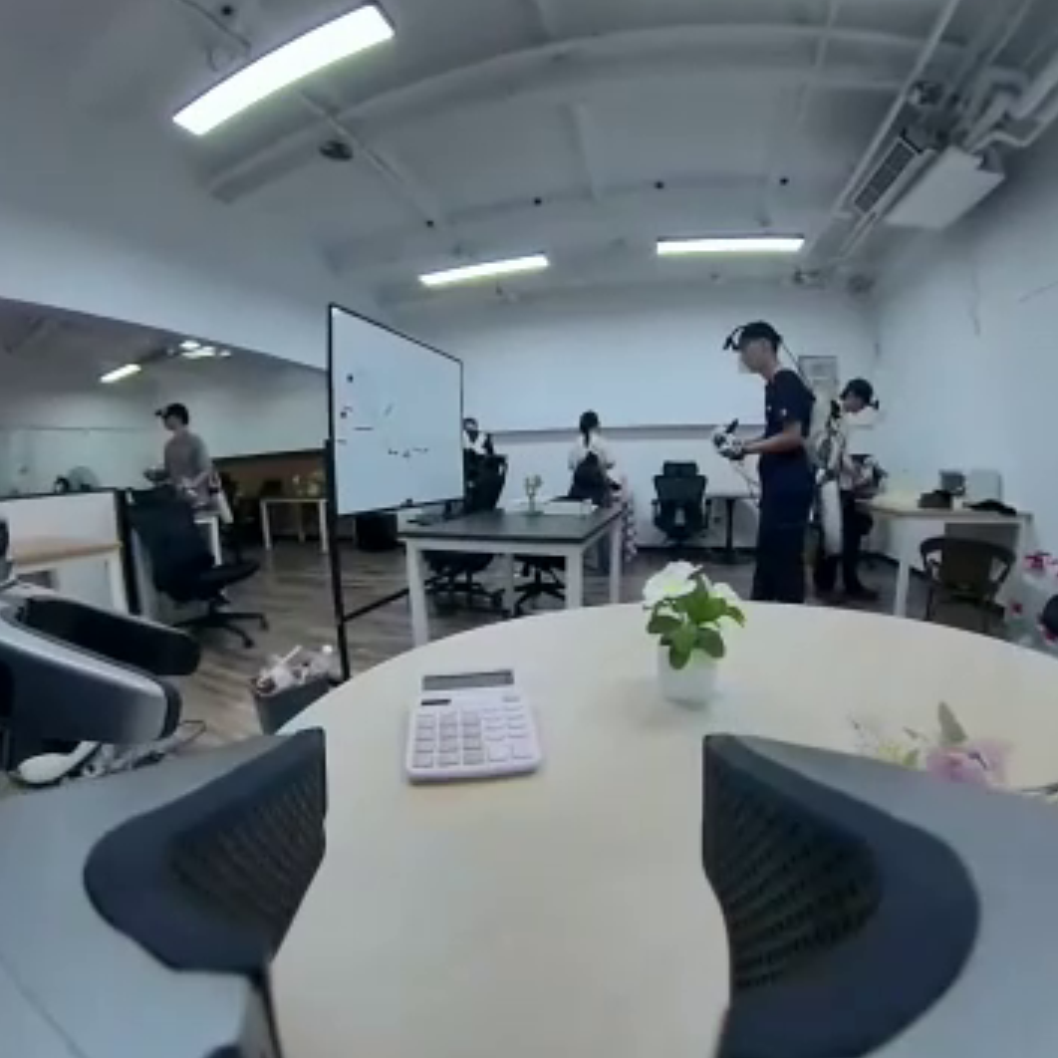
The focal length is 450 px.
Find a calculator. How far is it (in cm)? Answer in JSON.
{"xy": [473, 727], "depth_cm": 42.7}
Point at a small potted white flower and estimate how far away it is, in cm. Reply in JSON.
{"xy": [685, 605], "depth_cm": 45.8}
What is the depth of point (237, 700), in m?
1.970
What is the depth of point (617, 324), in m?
5.063
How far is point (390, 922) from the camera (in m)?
0.220
